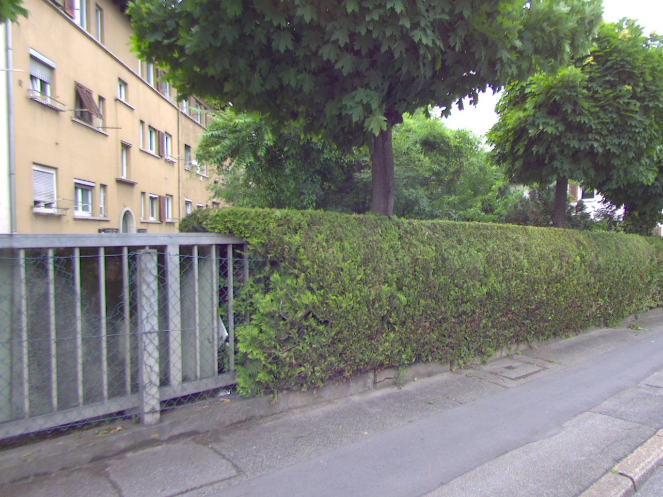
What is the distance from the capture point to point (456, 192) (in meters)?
13.1

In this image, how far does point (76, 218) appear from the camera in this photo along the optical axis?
1546cm

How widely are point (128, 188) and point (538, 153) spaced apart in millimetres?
16520

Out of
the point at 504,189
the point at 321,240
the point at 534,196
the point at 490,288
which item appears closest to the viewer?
the point at 321,240

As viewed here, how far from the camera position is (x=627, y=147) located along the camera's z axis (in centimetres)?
679

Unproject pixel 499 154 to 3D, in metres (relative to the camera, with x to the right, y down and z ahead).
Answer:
(2.97, -1.59, 8.34)

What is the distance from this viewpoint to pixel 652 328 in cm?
801

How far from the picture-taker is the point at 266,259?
3.75m

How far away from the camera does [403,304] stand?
14.7ft

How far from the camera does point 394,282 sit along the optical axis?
14.5 feet

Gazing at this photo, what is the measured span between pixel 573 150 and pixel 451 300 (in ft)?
12.0

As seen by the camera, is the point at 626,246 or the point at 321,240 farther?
the point at 626,246

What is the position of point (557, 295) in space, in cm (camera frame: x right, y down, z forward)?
(310, 63, 648)

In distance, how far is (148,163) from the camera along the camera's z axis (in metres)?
21.5

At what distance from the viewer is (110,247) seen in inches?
127

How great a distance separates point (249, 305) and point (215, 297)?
0.62 meters

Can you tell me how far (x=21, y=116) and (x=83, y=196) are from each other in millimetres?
4171

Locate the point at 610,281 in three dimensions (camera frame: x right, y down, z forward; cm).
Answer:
(460, 53, 773)

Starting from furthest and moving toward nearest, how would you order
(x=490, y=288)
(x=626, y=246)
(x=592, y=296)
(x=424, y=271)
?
(x=626, y=246), (x=592, y=296), (x=490, y=288), (x=424, y=271)

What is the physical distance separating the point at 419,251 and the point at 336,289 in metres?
1.13

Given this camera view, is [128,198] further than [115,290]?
Yes

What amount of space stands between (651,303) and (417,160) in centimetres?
607

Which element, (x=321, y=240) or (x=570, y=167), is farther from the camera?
(x=570, y=167)
